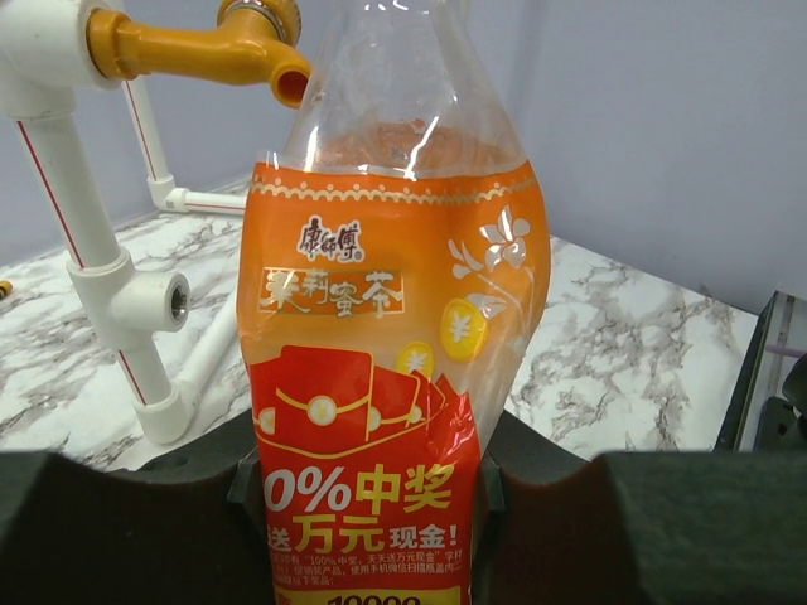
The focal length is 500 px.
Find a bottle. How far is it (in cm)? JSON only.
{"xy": [377, 378], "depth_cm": 7.3}
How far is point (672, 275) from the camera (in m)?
0.679
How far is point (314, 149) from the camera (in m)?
0.078
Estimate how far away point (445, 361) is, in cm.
7.6
